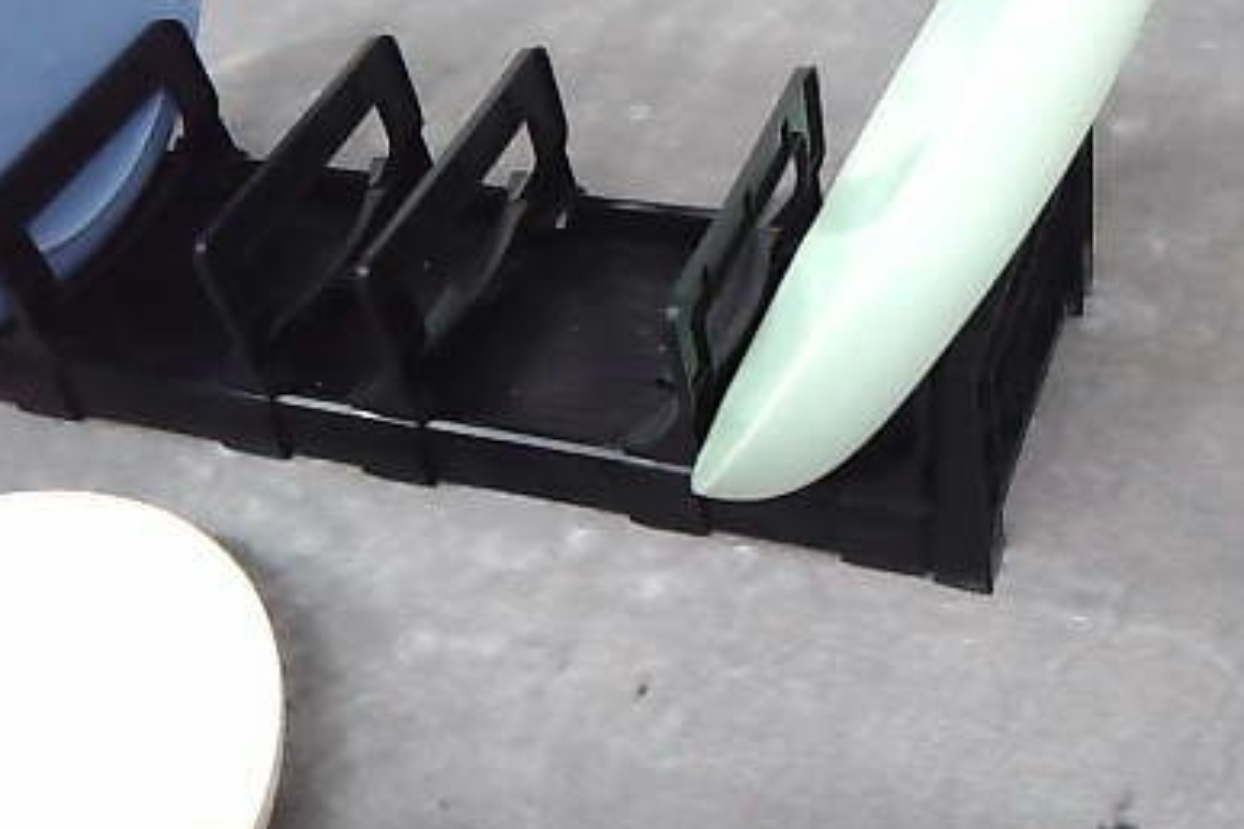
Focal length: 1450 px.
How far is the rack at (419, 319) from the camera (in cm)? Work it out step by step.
Real size: about 11.4 cm
Edges: (423, 483), (497, 85)
Apparent size = sqrt((497 - 423)^2 + (483 - 85)^2) = 405 px
Distance = focal length * real size / apparent size = 1450 * 11.4 / 405 = 40.8 cm
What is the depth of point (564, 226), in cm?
46.5
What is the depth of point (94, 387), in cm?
45.0
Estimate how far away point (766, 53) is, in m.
0.54
